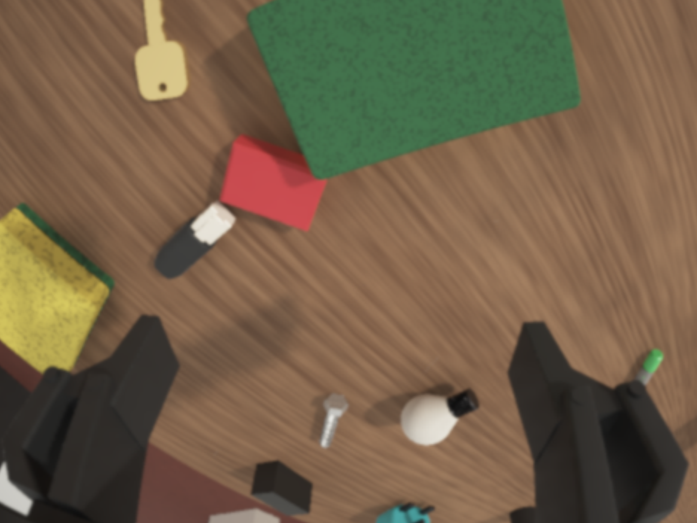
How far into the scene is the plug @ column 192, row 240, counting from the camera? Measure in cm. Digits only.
16.7
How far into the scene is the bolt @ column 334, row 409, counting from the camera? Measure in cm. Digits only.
23.1
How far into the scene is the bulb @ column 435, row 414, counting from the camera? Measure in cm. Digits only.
21.3
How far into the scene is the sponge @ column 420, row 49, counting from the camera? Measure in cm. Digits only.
10.7
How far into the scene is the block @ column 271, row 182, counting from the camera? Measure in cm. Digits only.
14.9
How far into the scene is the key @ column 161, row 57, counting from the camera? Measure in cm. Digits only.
13.2
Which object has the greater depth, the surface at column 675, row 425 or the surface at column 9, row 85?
surface at column 675, row 425
